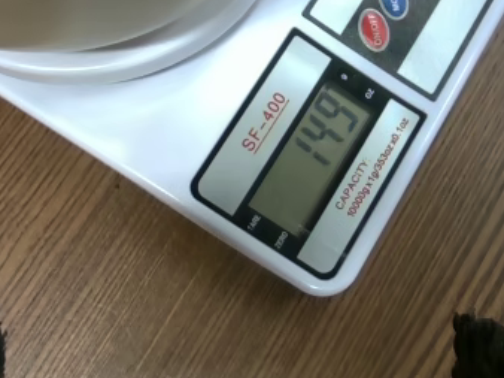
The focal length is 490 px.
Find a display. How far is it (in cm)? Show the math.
Location: (325, 133)
Edges: (274, 221), (349, 96)
Size in pixels = √((349 − 274)² + (221 − 96)²) = 146 px
Physical size ≈ 5.0 cm
Distance from the camera = focal length × physical size / size in pixels = 490 × 5.0 / 146 = 16.8 cm
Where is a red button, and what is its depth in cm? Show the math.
Location: (373, 26)
Edges: (375, 9), (375, 51)
Size in pixels = 51 − 9 = 42 px
Physical size ≈ 1.5 cm
Distance from the camera = focal length × physical size / size in pixels = 490 × 1.5 / 42 = 17.5 cm
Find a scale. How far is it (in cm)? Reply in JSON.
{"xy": [273, 127], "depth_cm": 16.2}
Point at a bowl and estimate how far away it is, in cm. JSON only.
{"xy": [84, 2], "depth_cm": 9.5}
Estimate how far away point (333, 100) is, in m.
0.166
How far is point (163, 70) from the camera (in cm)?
16.3
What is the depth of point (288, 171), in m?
0.161
